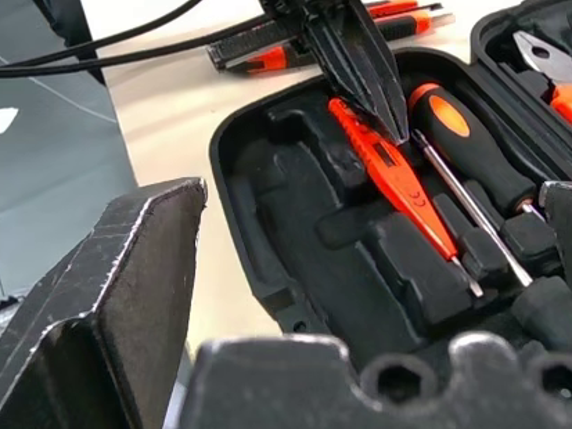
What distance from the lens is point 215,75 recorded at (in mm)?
334

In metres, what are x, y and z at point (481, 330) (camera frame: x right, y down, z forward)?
(0.075, 0.044, 0.207)

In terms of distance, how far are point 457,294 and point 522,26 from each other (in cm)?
17.3

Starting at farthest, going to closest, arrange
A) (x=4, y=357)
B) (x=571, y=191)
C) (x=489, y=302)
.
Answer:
(x=489, y=302) → (x=571, y=191) → (x=4, y=357)

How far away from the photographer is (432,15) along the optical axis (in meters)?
0.335

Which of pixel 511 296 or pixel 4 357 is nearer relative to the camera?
pixel 4 357

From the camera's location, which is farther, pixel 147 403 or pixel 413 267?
pixel 413 267

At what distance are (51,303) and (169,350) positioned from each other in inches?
0.86

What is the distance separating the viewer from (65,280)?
6.6 cm

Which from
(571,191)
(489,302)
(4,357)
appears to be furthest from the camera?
(489,302)

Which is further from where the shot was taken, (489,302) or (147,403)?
(489,302)

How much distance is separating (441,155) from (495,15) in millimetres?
100

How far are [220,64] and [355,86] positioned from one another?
0.337 ft

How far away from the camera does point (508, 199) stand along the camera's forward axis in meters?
0.227

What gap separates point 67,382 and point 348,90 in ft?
0.712

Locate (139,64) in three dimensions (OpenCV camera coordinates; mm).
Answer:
(-93, -96, 353)

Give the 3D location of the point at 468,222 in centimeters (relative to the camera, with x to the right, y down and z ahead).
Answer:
(7.8, 0.3, 22.8)

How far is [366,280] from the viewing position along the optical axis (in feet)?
0.751

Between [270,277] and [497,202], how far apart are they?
0.102 meters

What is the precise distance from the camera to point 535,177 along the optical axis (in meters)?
0.233

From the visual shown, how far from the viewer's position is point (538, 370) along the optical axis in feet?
0.165

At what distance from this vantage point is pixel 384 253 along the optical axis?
222 millimetres

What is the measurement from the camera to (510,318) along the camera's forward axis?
0.679ft
